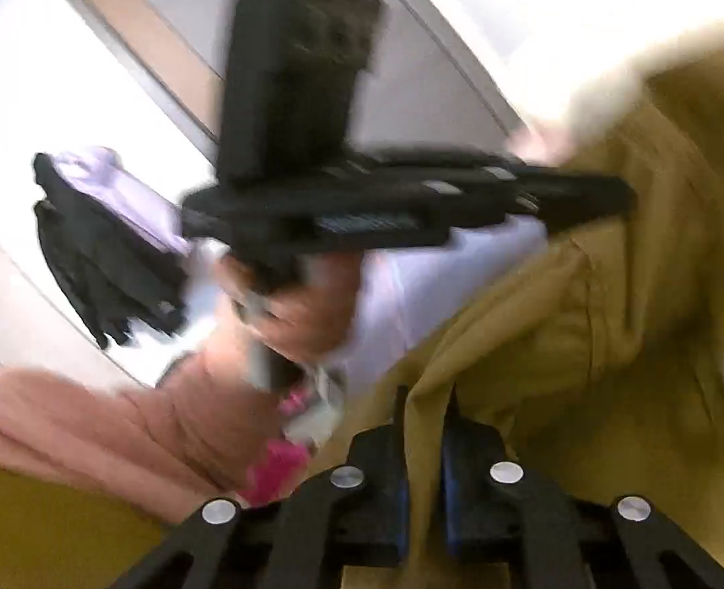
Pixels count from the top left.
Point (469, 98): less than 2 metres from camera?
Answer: Yes
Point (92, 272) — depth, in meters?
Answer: The depth is 1.15 metres.
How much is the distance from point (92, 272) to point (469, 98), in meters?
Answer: 1.41 metres
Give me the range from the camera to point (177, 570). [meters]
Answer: Estimated at 0.06 metres.
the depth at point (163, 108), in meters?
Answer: Somewhere near 1.21 metres.
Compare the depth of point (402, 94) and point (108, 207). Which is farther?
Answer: point (402, 94)
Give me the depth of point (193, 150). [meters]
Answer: Around 1.29 metres.
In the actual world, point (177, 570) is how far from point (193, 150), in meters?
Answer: ~1.45 metres
